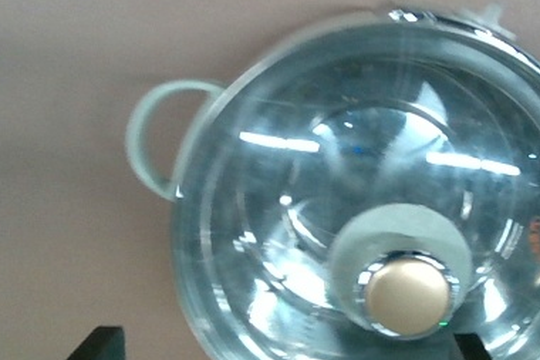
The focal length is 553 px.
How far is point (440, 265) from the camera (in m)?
0.249
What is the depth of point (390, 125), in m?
0.354
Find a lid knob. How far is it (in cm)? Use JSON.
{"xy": [411, 292], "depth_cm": 24.5}
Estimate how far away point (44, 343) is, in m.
0.468
